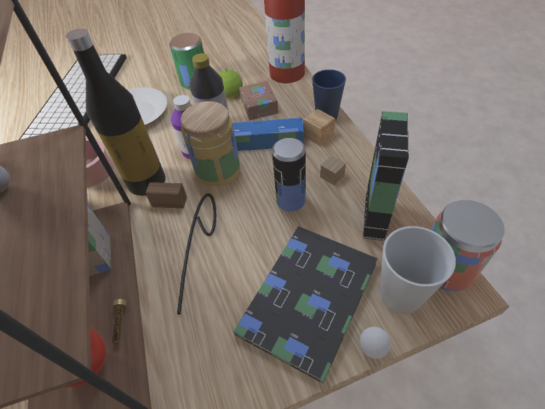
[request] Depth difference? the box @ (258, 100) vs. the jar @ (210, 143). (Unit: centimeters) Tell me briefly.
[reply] Looks like 19.1 cm.
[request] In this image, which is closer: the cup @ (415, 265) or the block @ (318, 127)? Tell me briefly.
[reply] Should be the cup.
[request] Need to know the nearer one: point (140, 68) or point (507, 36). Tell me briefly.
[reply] Looks like point (140, 68).
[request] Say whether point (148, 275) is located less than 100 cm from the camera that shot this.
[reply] yes
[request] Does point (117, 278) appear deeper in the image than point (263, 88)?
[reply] no
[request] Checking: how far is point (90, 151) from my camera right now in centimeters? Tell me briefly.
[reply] 80.1 cm from the camera.
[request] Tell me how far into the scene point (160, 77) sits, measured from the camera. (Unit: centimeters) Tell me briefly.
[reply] About 99.1 cm.
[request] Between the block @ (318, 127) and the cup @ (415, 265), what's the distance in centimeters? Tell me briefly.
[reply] Best guess: 33.0 cm.
